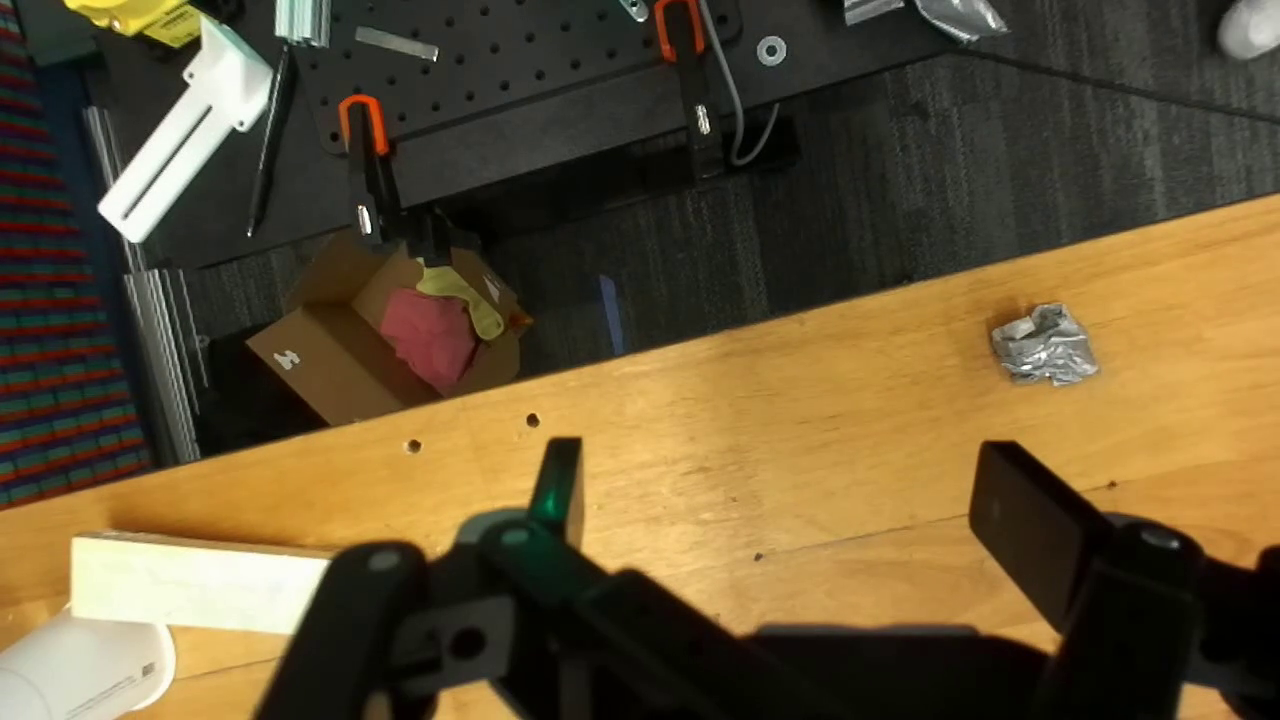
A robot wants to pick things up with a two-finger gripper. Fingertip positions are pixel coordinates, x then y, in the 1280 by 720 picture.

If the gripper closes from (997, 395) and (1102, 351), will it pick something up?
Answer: Yes

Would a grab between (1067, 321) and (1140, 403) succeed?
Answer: No

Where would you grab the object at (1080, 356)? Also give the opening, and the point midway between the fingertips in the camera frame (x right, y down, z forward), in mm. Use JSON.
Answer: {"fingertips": [[1019, 403], [1059, 287]], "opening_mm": 69, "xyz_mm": [228, -10, 423]}

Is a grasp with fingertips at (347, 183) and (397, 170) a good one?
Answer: Yes

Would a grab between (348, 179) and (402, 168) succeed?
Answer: Yes

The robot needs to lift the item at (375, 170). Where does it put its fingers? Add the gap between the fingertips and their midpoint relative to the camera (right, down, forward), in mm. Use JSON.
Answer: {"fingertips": [[338, 175], [413, 151]], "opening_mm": 58, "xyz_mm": [-185, -138, 507]}

